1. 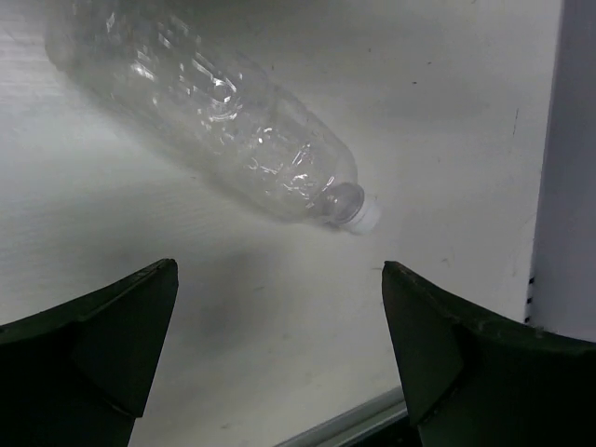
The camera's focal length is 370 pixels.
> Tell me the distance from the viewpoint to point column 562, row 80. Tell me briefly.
Close to 39.5 cm.
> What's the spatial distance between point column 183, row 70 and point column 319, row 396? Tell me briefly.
Somewhere around 29.0 cm.
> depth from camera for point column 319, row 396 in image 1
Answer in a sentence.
It's about 33.5 cm away.
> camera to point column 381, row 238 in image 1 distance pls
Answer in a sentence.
I'd say 32.3 cm.
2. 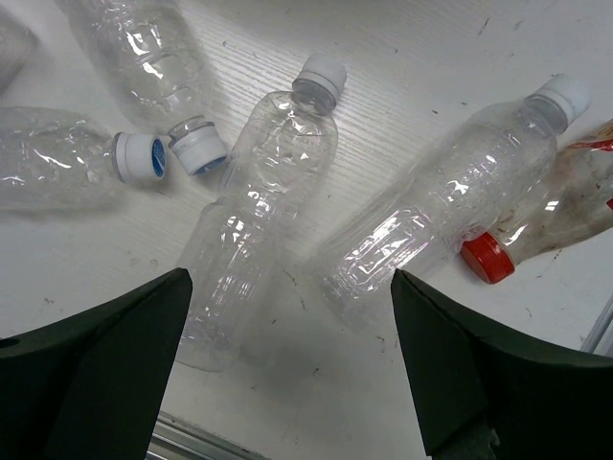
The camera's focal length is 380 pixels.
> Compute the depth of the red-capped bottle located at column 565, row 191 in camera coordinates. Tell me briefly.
24.2 cm, roughly.
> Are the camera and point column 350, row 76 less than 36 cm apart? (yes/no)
yes
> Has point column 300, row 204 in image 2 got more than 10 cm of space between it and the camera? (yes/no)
yes
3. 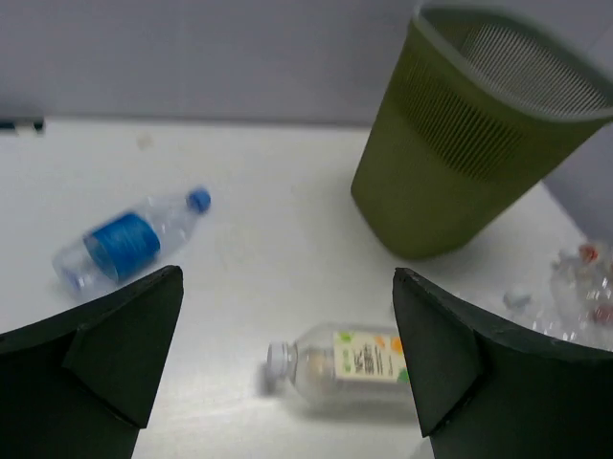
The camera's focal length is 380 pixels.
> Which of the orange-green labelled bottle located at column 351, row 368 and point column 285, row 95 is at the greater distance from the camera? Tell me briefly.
Point column 285, row 95, I'd say.
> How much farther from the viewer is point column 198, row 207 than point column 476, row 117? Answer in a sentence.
It's 16.5 cm farther away.
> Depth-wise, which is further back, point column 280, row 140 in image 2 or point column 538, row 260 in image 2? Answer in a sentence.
I'd go with point column 538, row 260 in image 2.
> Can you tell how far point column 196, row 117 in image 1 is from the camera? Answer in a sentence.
The depth is 23.0 cm.
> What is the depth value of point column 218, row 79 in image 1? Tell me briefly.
23.0 cm from the camera.
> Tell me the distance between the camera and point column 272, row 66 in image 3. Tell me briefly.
Estimated at 64.5 cm.
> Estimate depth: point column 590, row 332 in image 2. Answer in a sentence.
Point column 590, row 332 in image 2 sits about 29.2 cm away.
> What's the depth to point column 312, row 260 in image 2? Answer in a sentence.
The camera is 28.1 cm from point column 312, row 260 in image 2.
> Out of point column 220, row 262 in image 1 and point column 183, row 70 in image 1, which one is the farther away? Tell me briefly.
Point column 220, row 262 in image 1, by depth.
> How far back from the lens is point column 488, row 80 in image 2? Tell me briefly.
26.9 cm.
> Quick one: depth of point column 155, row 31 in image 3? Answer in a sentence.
Point column 155, row 31 in image 3 sits about 55.4 cm away.
